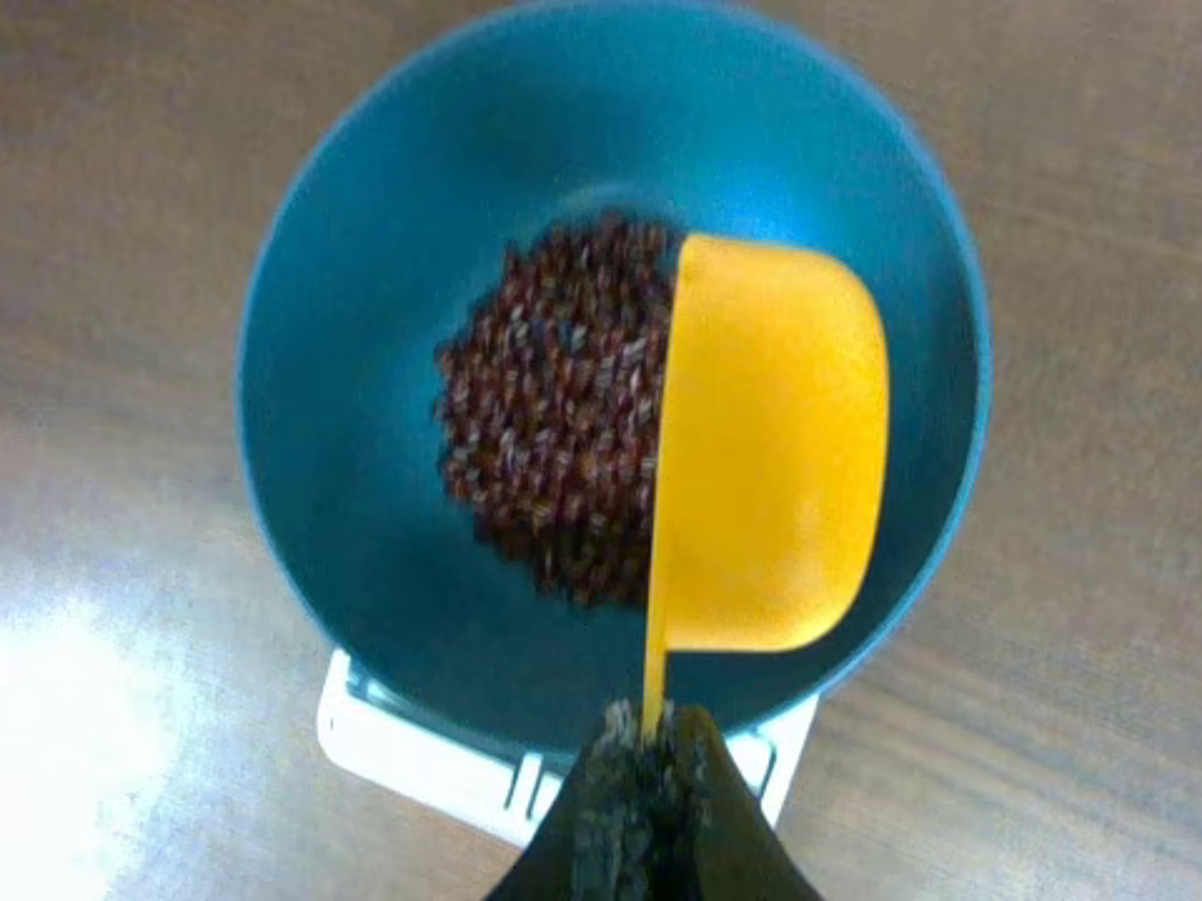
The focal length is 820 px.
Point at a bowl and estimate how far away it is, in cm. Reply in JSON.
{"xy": [349, 376], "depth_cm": 21.9}
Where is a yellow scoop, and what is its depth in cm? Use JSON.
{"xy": [767, 451], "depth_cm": 9.8}
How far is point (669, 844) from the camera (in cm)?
7.3
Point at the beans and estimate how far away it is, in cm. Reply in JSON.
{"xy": [539, 439], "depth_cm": 23.6}
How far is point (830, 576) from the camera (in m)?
0.101
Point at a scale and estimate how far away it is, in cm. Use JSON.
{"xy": [414, 749], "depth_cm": 26.6}
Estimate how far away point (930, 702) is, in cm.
25.6
